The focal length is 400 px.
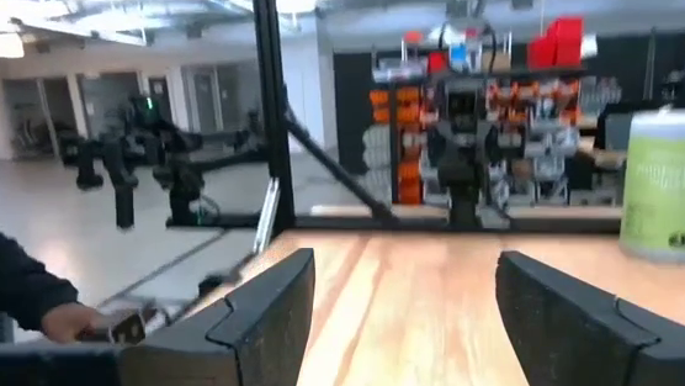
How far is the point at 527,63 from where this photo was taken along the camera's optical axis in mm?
2096

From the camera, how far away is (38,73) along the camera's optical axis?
16.744 feet

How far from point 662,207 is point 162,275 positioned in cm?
279.4

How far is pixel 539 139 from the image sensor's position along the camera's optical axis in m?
2.06

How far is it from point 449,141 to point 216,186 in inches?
26.79

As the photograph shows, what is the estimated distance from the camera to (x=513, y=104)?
2.11 metres

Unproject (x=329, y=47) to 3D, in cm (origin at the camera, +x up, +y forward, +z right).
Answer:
(172.9, 475.4, -14.9)

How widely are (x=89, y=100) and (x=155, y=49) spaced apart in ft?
3.55

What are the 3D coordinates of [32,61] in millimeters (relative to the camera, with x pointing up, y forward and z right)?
(1623, 5082, -3809)

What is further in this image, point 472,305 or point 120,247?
point 120,247

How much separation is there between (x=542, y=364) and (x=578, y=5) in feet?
15.95

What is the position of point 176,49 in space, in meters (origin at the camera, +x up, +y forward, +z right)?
(1.749, 4.971, -2.022)

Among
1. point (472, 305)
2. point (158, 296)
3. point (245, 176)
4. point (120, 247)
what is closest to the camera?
point (472, 305)

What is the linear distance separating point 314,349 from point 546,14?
461.6cm

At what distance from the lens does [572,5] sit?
3893 mm

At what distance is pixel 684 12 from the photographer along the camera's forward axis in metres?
3.63

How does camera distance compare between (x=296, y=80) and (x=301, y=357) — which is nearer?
(x=301, y=357)

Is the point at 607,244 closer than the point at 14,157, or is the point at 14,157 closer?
the point at 607,244

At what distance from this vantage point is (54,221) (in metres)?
3.89

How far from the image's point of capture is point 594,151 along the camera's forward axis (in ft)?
6.70

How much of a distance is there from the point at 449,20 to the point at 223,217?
174.08 inches

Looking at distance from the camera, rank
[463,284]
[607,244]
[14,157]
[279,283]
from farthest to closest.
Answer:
[14,157] → [607,244] → [463,284] → [279,283]

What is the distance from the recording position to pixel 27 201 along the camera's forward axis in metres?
4.52
